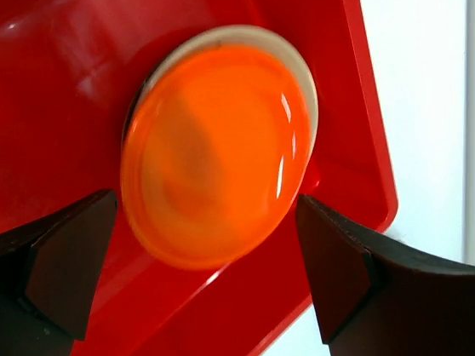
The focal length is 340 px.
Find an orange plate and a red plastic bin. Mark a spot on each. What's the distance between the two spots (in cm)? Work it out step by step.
Orange plate: at (215, 151), depth ~ 21.5 cm
Red plastic bin: at (55, 37), depth ~ 18.3 cm
Gap across the image ~ 10.8 cm
Depth gap = 21.5 - 18.3 = 3.2 cm
Distance = sqrt(gap across the image**2 + depth gap**2) = sqrt(10.8**2 + 3.2**2) = 11.3 cm
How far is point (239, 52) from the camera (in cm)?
19.7
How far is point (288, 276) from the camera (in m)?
0.282
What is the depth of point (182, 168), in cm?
20.6
